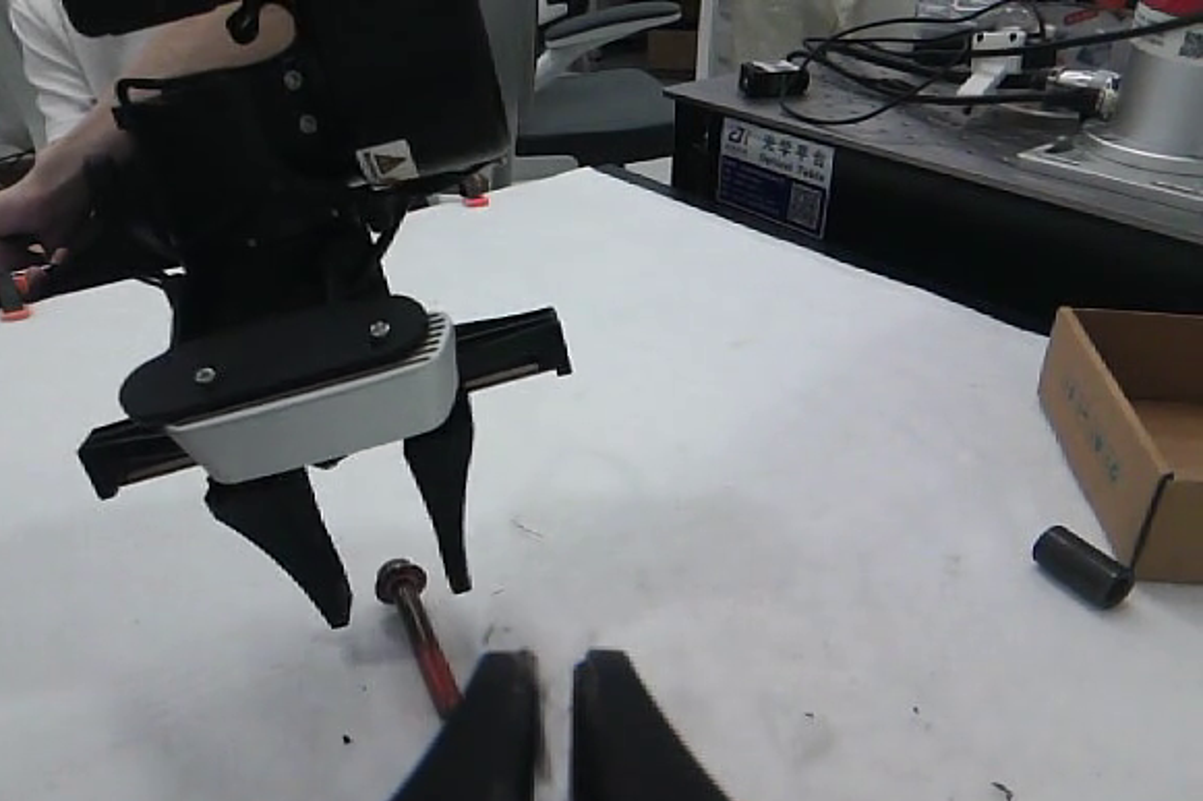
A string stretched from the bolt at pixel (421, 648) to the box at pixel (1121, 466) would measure 11.4 inches.
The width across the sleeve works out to 0.8 inches.
